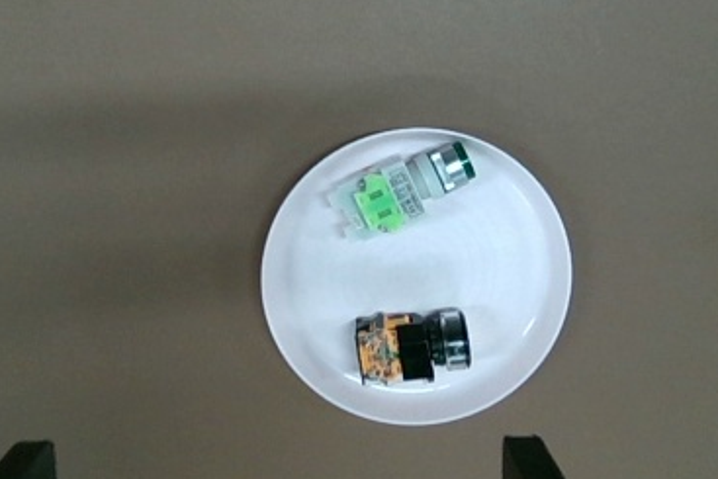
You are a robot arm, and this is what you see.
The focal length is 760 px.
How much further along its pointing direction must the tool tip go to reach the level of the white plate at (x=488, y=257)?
About 29.4 centimetres along the axis.

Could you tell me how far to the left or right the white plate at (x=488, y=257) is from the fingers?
Should be 11.0 centimetres to the right.

